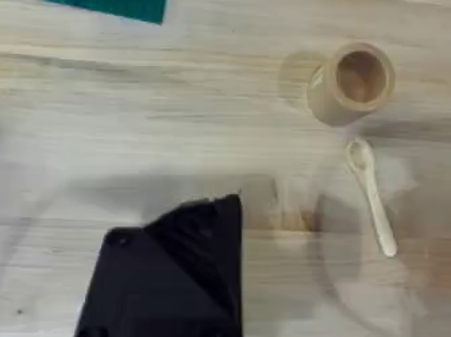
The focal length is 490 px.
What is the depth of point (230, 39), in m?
0.45
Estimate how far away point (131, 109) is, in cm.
42.6
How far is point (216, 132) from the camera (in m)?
0.43
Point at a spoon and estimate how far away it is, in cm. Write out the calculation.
Position in the image: (372, 196)
Edge pixels: (354, 138), (393, 255)
Size in pixels = √((393 - 354)² + (255 - 138)²) = 123 px
Real size ≈ 11.1 cm
Depth = focal length · real size / size in pixels = 490 · 11.1 / 123 = 44.2 cm
